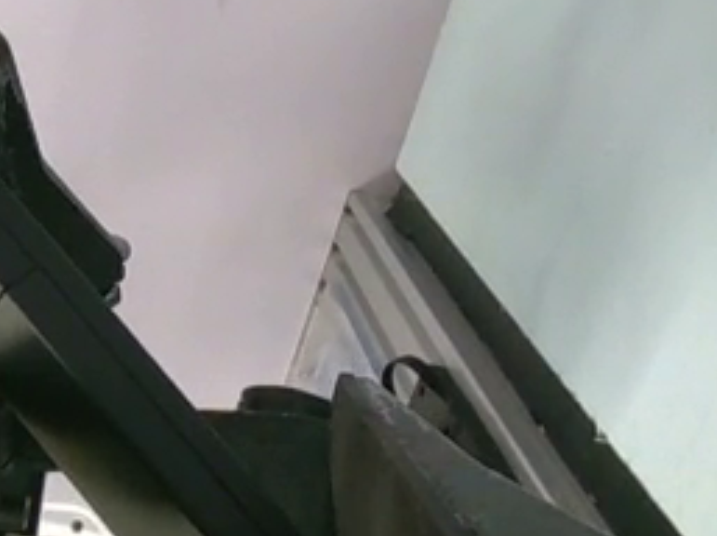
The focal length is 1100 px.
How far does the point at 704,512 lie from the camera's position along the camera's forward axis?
1.312ft

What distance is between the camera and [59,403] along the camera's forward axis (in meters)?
0.131

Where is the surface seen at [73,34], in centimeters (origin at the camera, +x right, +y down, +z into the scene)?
(-18.0, -14.8, 67.3)

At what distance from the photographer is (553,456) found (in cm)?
50.1

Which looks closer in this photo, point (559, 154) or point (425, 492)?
point (425, 492)

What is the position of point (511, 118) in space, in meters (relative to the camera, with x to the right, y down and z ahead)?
(0.077, -0.077, 0.585)

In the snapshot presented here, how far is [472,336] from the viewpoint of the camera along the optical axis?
1.951 ft

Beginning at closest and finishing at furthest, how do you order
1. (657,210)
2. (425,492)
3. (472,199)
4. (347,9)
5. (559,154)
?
1. (425,492)
2. (657,210)
3. (559,154)
4. (472,199)
5. (347,9)

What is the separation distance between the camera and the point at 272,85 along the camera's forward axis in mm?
719

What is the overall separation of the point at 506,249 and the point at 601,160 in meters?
0.085

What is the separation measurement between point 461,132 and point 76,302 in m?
0.529

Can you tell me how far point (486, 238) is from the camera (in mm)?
591

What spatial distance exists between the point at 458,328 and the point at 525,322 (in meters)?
0.071

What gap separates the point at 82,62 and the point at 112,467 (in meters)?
0.591

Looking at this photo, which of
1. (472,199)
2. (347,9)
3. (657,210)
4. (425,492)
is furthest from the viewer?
(347,9)

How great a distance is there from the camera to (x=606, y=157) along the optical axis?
0.497 meters

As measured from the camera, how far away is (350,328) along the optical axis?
73.6cm

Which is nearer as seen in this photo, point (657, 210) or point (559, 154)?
point (657, 210)

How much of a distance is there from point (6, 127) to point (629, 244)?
1.218 feet

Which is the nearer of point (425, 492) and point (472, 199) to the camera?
point (425, 492)

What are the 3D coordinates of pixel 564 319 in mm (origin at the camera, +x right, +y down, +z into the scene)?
(89, 23, 506)

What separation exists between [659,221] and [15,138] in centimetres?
35.5

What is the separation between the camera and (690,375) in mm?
420
